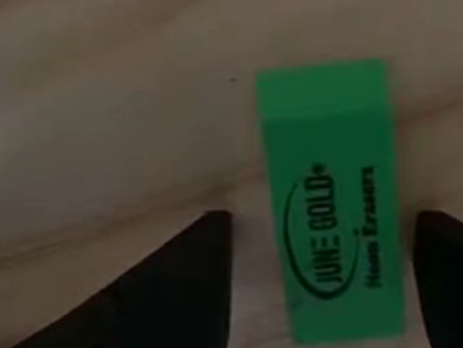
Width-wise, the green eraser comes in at 0.020 m.
